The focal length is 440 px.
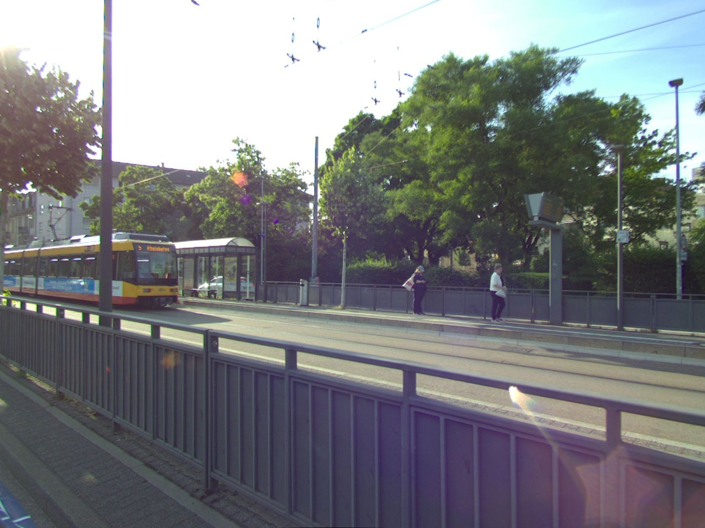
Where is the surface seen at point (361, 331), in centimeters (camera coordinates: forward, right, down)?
(1266, 26, 188)

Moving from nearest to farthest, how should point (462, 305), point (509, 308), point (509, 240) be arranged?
point (509, 308)
point (462, 305)
point (509, 240)

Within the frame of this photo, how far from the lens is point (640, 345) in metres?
8.90

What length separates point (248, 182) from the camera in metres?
33.6

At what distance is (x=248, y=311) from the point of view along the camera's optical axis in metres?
16.9

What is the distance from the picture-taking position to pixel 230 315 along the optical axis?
17.0 meters

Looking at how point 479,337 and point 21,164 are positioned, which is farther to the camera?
point 479,337

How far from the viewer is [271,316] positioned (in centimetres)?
1588

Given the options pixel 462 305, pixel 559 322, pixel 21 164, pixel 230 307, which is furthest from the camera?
pixel 230 307

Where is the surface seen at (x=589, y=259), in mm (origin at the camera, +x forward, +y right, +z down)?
(25765, 13518, -229)

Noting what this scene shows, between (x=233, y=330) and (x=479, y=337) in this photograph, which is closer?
(x=479, y=337)

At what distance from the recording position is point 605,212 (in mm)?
33605

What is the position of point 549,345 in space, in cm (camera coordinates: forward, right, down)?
(987, 432, 173)

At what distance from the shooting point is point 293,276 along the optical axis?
32.0 metres

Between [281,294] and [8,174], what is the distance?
12.6 meters

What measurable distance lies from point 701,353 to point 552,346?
2.50 m

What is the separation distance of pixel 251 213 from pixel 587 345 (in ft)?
95.6

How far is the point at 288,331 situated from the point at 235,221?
2627 cm

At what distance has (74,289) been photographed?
69.7 ft

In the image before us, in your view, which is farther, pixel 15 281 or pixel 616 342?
pixel 15 281

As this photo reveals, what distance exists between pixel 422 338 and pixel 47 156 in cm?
917

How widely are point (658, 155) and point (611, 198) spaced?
37.2 ft

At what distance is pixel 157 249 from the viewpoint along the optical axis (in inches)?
733
